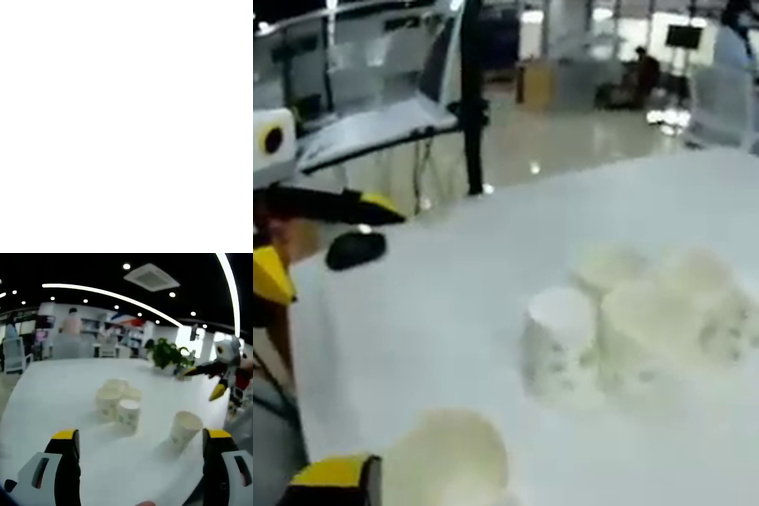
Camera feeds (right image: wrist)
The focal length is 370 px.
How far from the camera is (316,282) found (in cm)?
48.9

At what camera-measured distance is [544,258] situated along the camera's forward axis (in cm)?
48.4

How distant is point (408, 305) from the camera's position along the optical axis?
0.424 metres

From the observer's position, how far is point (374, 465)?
0.338 feet

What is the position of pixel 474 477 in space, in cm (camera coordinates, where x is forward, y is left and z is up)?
(16.4, 2.1, -11.1)

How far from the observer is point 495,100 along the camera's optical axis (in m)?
5.492

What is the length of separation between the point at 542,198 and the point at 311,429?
1.659ft

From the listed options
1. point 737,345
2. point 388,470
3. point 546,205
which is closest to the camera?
point 388,470

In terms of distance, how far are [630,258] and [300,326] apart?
391mm

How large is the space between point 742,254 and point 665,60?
5.454 meters

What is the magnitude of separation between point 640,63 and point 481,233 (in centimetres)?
549.2

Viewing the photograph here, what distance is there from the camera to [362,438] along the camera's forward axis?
10.84 inches

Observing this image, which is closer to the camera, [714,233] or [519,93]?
[714,233]

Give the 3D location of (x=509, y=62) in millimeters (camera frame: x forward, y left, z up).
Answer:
(5529, 95, 3114)

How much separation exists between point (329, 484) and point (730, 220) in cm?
65.5

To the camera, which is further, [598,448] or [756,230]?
[756,230]

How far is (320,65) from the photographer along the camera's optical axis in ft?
15.975

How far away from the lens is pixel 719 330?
284mm

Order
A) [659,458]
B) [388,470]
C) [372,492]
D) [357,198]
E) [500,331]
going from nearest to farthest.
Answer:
[372,492], [388,470], [659,458], [357,198], [500,331]

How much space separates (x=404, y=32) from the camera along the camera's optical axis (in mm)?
5085

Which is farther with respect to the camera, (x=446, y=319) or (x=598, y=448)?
(x=446, y=319)

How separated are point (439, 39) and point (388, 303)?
1.520 ft

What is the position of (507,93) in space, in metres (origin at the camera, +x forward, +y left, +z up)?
(5.581, 0.077, 2.542)
